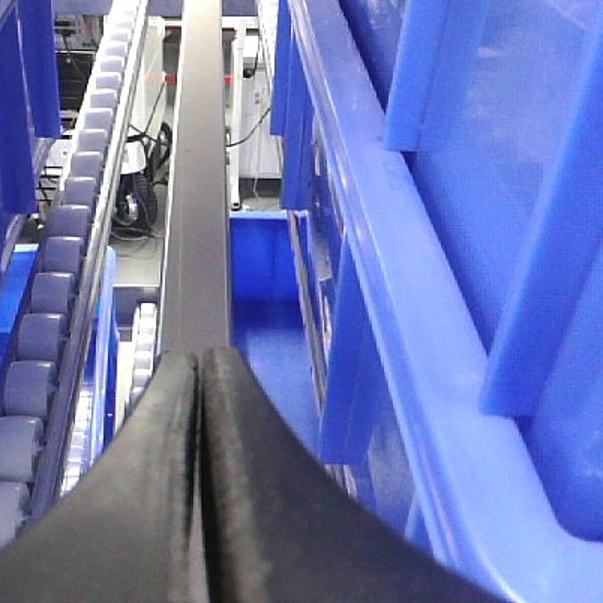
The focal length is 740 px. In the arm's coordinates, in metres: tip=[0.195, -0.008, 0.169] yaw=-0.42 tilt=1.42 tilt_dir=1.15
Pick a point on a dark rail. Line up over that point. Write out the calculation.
Dark rail: pixel (201, 153)
Where the gripper would land: (195, 480)
Gap right in the picture ≈ 0.011 m
Gap up in the picture ≈ 0.393 m
Picture right, in the arm's axes = (cos(yaw), sin(yaw)) = (cos(-0.42), sin(-0.42)) = (0.913, -0.408)
Picture up, in the arm's axes = (-sin(yaw), cos(yaw)) = (0.408, 0.913)
Move = gap right × picture right + gap up × picture up = 0.011 × (0.913, -0.408) + 0.393 × (0.408, 0.913) = (0.170, 0.354) m
Goal = tip + move = (0.195, -0.008) + (0.170, 0.354) = (0.365, 0.346) m
Distance to move = √(0.170² + 0.354²) = 0.393 m
Lined up already (within 0.02 m)? 0.393 ≥ 0.02, so no
